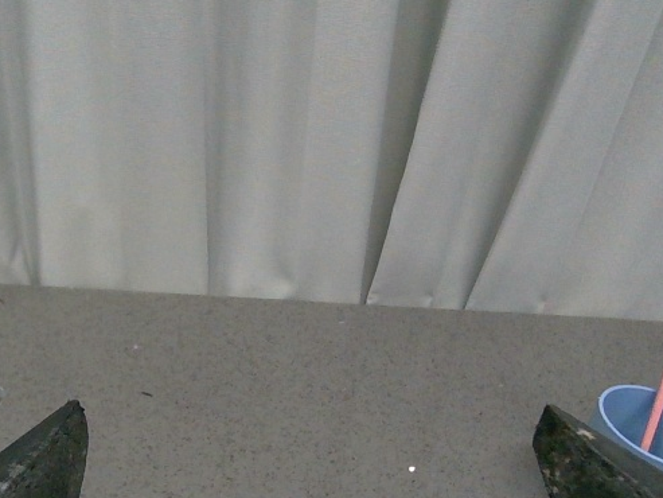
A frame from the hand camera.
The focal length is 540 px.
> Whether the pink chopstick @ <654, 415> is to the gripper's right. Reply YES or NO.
YES
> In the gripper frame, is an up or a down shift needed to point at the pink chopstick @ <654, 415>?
down
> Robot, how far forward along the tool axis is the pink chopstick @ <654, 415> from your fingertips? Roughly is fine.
22 cm
